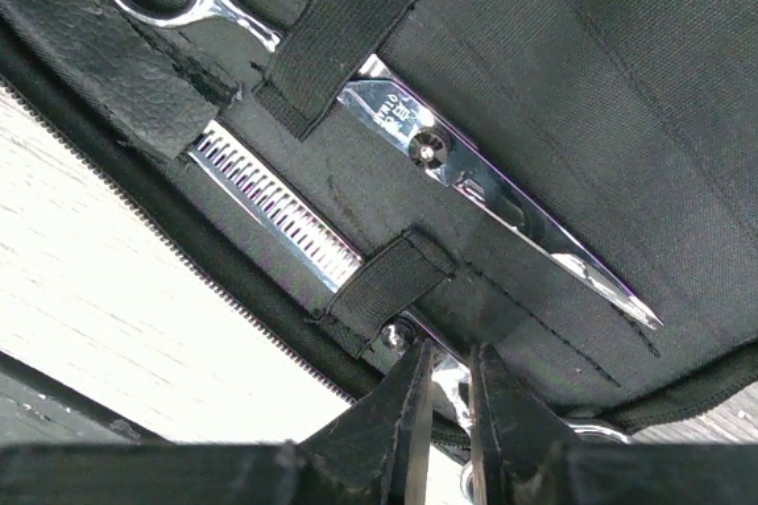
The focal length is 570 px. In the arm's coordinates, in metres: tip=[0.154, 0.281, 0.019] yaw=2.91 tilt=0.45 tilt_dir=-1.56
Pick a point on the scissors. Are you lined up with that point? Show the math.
Scissors: pixel (379, 100)
Spot straight below the gripper: (453, 341)
Error right in the image ≈ -0.015 m
Error up in the image ≈ 0.063 m
Image right, in the arm's axes = (cos(yaw), sin(yaw)) = (cos(2.91), sin(2.91)) = (-0.973, 0.230)
Image up, in the arm's axes = (-sin(yaw), cos(yaw)) = (-0.230, -0.973)
Move = error right · image right + error up · image up = -0.015 · (-0.973, 0.230) + 0.063 · (-0.230, -0.973) = (0.000, -0.065) m
Goal = tip + move = (0.154, 0.281) + (0.000, -0.065) = (0.154, 0.216) m
Length of the move = √(0.000² + (-0.065)²) = 0.065 m
Lined up (within 0.02 m)? 0.065 ≥ 0.02, so no
